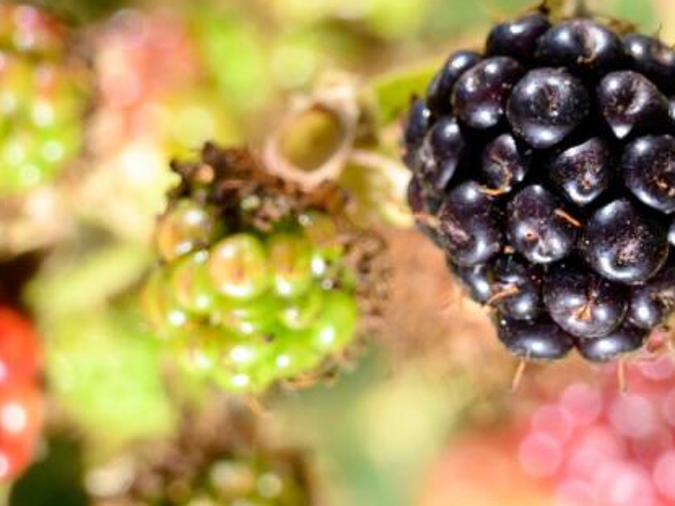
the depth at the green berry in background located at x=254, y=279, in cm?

11.9 centimetres.

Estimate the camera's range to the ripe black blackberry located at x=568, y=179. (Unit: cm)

11.3 centimetres.

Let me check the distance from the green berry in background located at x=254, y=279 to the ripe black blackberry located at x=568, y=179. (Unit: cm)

1.8 centimetres.

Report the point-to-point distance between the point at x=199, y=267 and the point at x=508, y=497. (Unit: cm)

5.7 centimetres.

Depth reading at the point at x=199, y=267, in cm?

12.1 centimetres.

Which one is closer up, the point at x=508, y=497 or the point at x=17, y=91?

The point at x=17, y=91.

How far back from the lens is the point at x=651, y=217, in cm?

11.3 centimetres.

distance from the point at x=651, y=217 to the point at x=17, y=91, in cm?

4.3 centimetres.

